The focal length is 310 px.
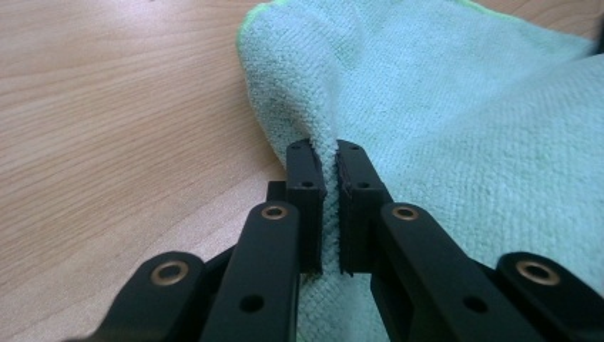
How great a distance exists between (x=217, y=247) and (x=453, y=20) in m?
0.196

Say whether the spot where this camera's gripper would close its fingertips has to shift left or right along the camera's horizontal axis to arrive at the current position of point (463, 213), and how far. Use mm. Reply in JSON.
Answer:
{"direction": "right", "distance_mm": 50}

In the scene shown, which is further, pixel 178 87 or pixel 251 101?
pixel 178 87

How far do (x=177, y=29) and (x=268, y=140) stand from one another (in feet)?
0.293

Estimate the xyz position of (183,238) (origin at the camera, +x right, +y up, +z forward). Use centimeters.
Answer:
(-4.4, -2.5, 11.4)

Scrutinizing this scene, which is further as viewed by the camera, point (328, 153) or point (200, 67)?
point (200, 67)

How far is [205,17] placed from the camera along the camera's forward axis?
17.2 cm

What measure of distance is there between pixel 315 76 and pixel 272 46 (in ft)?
0.062

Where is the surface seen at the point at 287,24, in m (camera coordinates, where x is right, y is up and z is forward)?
(-0.006, 0.056, 0.117)

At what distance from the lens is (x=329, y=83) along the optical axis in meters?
0.129

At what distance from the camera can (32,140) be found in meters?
0.124

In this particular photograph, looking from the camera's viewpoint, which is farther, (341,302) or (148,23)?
(148,23)

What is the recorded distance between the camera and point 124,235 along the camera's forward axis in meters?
0.112

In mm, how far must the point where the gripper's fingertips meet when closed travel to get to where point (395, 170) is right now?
36

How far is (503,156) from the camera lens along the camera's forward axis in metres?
0.119

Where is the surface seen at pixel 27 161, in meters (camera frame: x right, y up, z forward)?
(-0.107, 0.004, 0.120)

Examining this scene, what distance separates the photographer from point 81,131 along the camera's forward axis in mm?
129

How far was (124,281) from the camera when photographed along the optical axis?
0.344ft

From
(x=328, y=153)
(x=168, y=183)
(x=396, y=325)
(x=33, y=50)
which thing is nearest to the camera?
(x=396, y=325)

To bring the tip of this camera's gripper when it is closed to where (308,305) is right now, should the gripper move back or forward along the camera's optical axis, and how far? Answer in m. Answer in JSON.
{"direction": "back", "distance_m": 0.022}

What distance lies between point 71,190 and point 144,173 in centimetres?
2.6

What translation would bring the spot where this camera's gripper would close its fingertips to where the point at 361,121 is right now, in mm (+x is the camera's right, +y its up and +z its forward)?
(23, 18, 36)

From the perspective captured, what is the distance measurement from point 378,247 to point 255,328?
0.140 feet

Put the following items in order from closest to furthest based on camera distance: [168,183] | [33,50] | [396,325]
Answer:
[396,325] < [168,183] < [33,50]

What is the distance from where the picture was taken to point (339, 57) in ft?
0.527

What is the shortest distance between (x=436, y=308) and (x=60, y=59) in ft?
0.598

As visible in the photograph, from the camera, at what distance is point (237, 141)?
0.137 metres
